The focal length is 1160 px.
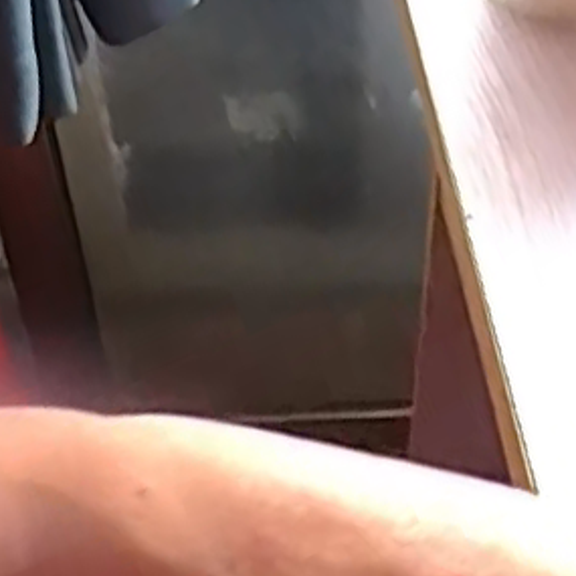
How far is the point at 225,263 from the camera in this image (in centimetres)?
138.8

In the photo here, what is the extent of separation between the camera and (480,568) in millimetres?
328

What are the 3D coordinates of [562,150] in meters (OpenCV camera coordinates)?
(0.124, -0.063, 0.535)

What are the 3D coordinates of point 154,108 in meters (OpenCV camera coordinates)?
(-0.160, -0.215, 1.374)

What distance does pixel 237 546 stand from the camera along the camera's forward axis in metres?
0.323

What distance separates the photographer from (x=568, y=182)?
1.729ft

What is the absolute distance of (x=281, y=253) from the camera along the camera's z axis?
1376 millimetres

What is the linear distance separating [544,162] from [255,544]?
27.2 cm

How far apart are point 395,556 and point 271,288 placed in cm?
106.2

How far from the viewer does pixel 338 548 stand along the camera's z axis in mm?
327

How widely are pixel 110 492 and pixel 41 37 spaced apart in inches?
15.19

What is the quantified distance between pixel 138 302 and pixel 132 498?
1.074m

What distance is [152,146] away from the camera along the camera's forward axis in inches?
55.85

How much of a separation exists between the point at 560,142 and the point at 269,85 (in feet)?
3.036

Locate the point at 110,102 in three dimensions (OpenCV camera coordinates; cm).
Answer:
(-20.6, -21.5, 132.7)

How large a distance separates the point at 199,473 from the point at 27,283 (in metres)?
0.728

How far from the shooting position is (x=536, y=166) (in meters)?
0.529

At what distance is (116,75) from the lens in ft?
4.260
